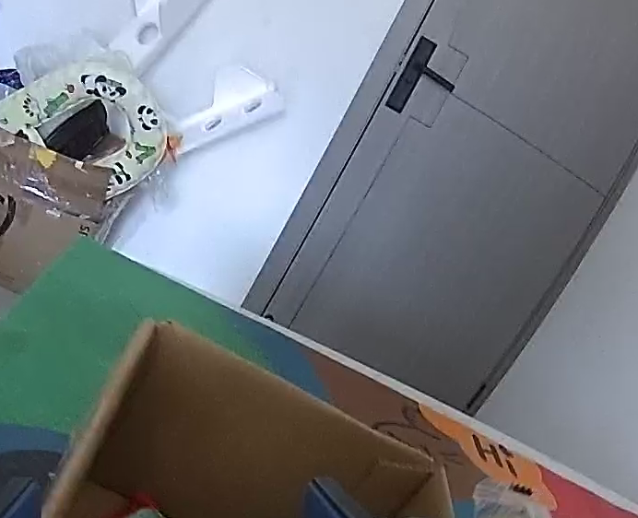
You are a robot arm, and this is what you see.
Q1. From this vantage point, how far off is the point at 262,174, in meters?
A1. 1.971 meters

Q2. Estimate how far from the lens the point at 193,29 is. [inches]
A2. 71.7 inches

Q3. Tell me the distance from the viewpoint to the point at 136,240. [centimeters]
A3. 201.4 centimeters

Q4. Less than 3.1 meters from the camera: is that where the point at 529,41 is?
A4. yes

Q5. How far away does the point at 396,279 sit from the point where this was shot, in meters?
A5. 2.101 meters

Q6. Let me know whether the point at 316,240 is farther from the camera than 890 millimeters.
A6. yes

